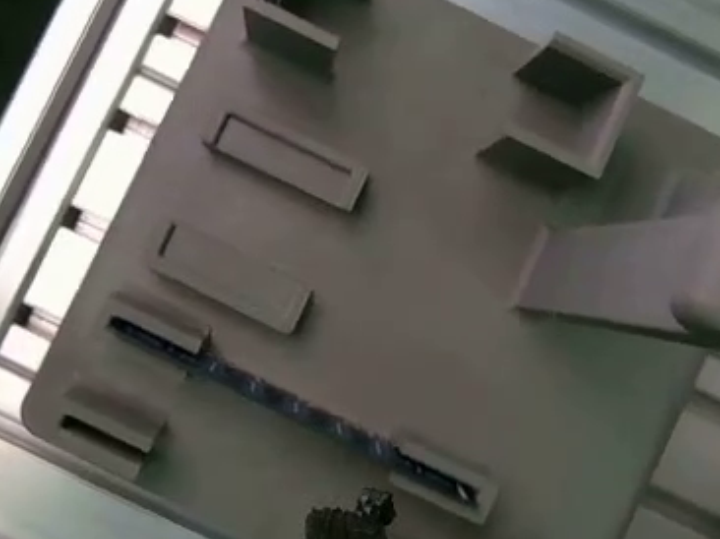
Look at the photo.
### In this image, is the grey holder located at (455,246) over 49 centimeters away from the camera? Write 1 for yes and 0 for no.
0

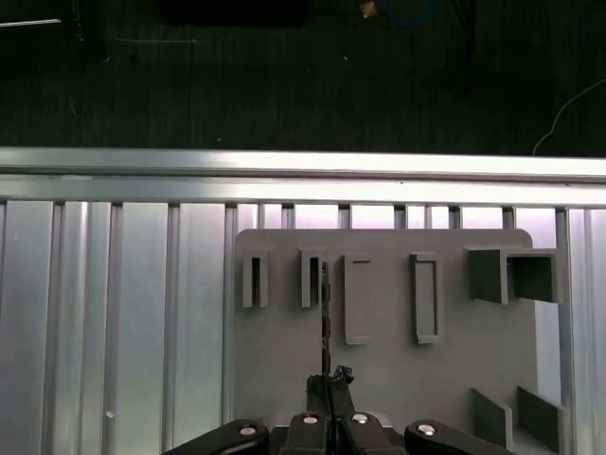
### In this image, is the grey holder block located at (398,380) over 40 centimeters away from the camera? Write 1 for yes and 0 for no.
0

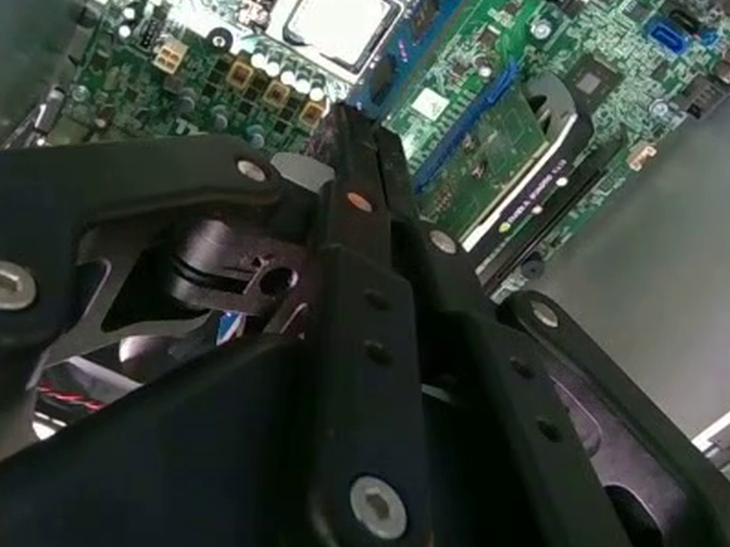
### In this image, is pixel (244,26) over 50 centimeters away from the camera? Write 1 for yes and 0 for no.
0

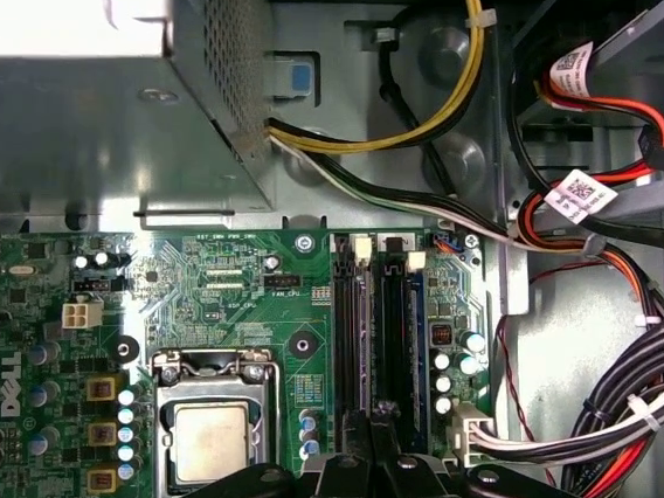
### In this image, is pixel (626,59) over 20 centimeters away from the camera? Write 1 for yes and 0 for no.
0

